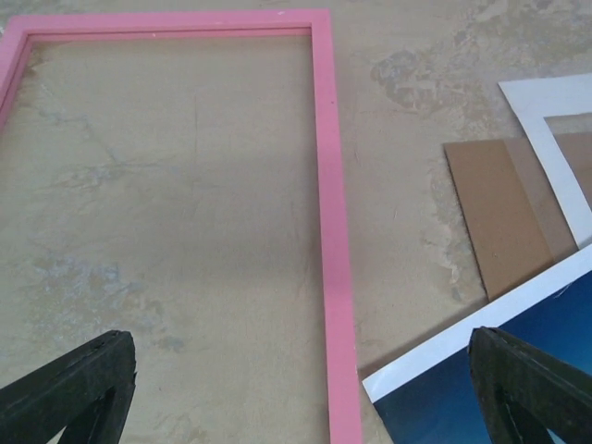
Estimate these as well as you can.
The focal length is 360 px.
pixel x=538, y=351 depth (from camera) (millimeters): 75
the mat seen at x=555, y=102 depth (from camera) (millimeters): 347
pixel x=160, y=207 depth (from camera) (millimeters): 307
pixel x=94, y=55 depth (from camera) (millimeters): 378
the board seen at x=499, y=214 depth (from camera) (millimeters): 300
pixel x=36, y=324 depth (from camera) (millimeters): 270
